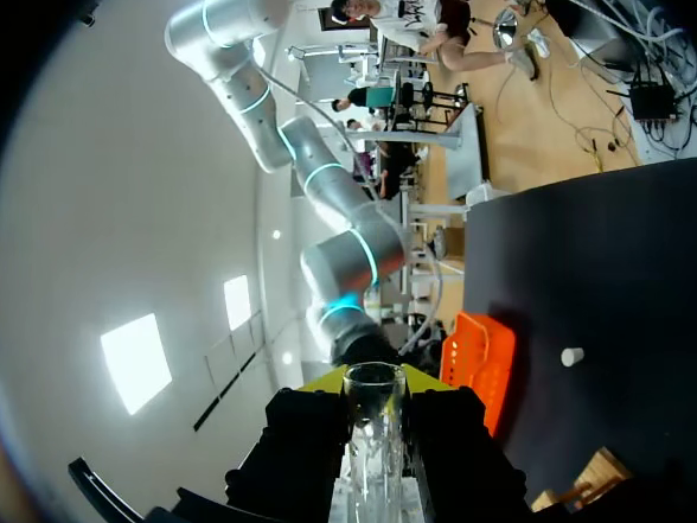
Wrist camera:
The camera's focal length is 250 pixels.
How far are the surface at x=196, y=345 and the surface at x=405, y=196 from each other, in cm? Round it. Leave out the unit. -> 230
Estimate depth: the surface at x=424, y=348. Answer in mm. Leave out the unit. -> 1831
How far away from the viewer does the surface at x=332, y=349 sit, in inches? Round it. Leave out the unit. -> 14
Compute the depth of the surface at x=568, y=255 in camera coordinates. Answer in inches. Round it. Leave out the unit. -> 9
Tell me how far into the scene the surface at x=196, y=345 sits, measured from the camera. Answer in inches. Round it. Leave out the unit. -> 81
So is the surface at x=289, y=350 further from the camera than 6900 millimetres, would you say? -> no
